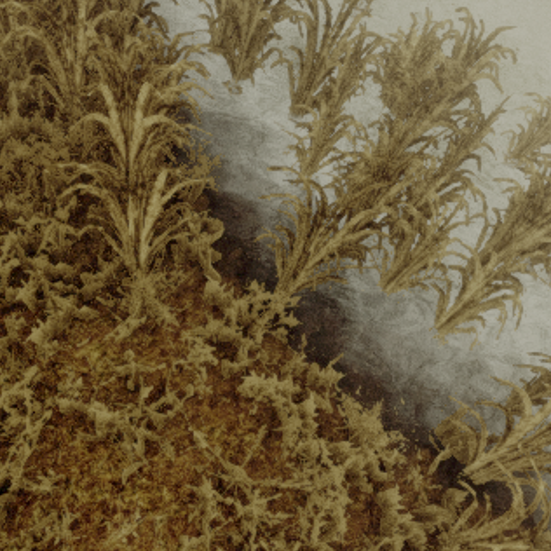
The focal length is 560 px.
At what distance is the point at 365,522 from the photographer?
4680mm

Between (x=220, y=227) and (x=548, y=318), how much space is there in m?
3.79

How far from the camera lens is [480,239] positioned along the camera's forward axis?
5618 millimetres

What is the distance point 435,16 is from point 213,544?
7.91 metres

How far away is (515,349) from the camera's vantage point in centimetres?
580

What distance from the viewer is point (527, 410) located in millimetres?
4014

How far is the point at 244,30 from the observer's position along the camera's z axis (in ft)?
19.1

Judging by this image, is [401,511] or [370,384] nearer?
[401,511]

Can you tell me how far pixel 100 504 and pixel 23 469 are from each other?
607mm

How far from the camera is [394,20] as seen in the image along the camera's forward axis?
8070 millimetres

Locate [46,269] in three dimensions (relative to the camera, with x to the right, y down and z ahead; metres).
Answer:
(-1.90, -0.08, 4.86)

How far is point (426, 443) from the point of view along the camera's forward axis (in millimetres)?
5057

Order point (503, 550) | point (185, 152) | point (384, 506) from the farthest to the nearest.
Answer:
1. point (185, 152)
2. point (384, 506)
3. point (503, 550)

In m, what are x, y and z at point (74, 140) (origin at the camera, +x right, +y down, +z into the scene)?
(-1.81, -1.25, 5.11)

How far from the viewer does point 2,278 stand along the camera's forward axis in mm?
4699

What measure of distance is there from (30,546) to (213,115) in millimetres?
4314

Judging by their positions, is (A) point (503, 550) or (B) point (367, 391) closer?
(A) point (503, 550)

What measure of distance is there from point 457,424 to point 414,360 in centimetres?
91

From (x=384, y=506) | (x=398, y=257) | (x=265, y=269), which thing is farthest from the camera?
(x=265, y=269)

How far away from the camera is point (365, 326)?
18.0 feet

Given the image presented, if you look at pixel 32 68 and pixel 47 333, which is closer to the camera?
pixel 47 333

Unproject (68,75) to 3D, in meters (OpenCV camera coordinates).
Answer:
(-1.88, -1.85, 5.11)

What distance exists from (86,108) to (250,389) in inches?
125
